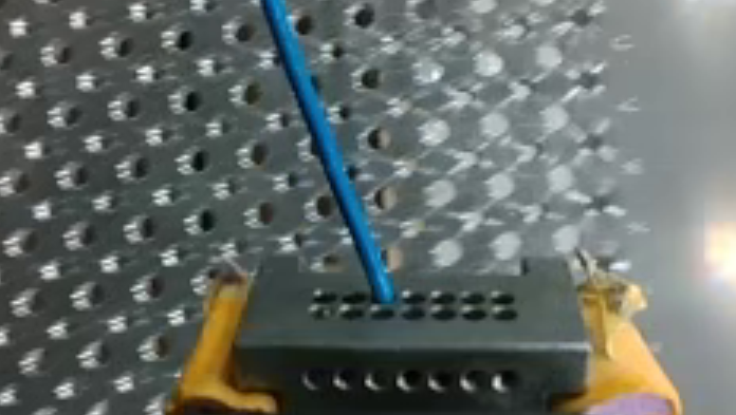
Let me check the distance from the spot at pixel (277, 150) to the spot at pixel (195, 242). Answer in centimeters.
I'd say 4.1 cm.

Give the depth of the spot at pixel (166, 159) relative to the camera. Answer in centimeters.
That's 32.0 cm.

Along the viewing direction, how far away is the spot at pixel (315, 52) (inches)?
The spot at pixel (315, 52) sits about 12.5 in away.

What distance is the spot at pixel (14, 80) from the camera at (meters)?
It's 0.323 m away.

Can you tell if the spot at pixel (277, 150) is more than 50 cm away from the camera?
No

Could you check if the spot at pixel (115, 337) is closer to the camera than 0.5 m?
Yes

